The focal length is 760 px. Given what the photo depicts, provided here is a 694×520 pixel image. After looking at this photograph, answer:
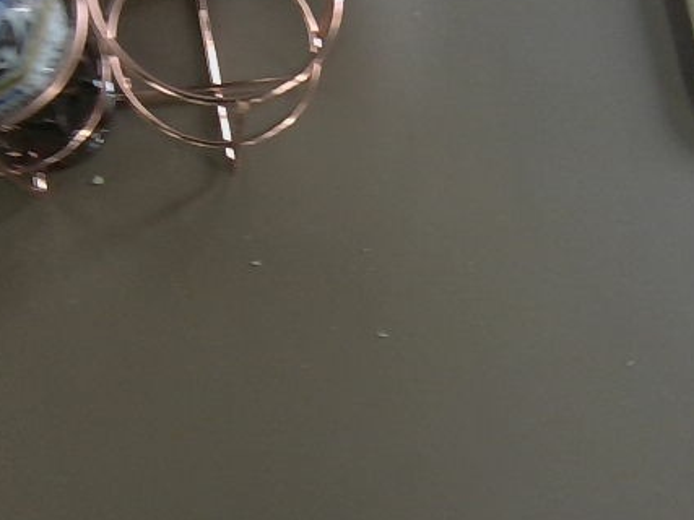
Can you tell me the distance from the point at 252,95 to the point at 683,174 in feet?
0.764

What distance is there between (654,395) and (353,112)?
210mm

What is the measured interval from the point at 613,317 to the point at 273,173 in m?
0.188

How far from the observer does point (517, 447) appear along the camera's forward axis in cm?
37.7

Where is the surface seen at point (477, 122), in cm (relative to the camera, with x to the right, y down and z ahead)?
(6.7, -7.1, 38.9)

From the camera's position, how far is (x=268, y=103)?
369mm

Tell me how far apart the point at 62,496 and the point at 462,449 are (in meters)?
0.185

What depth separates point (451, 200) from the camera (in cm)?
38.3

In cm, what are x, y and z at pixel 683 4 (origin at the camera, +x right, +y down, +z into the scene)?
(18.8, -14.3, 41.8)

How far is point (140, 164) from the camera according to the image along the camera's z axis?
35.5 centimetres

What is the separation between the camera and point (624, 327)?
15.51 inches

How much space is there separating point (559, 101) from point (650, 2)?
0.082 m

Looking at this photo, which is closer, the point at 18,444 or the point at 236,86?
the point at 18,444

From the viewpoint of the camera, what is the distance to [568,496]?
38.0cm

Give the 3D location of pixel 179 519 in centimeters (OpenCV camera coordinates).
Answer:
(-7.5, 11.6, 34.5)

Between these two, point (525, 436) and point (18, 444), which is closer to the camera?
point (18, 444)

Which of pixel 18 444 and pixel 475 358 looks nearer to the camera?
pixel 18 444

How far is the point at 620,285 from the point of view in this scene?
15.57 inches

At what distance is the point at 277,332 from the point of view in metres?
0.361

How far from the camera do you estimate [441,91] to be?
0.387 m

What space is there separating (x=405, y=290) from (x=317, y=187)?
0.218 ft
